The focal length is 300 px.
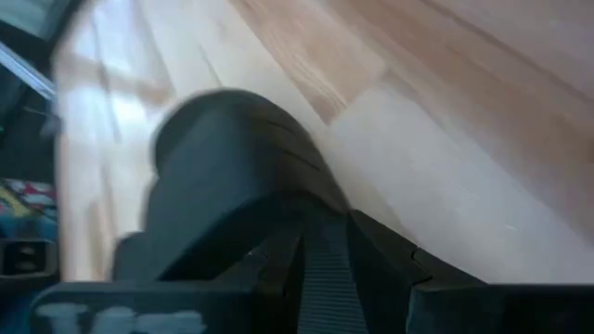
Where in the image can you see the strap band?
(232,159)

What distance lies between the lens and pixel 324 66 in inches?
7.10

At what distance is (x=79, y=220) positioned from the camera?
0.328 meters

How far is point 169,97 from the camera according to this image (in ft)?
0.906

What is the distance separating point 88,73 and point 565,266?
0.526 metres

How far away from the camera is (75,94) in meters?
0.432

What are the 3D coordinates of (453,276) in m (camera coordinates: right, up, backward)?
(0.031, -0.022, -0.060)

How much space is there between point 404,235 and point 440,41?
0.307 ft

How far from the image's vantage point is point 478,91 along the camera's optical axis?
0.423ft

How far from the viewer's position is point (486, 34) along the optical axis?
0.430ft

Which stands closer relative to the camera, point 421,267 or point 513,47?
point 421,267

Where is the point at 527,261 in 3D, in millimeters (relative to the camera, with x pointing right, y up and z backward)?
(83, -34, -108)

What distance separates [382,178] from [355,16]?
0.098 m

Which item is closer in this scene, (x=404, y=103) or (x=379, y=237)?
(x=379, y=237)

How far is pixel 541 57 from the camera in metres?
0.118

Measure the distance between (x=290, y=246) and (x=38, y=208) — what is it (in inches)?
17.39

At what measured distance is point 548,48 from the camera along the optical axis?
0.117 meters

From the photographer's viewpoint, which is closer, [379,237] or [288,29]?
[379,237]
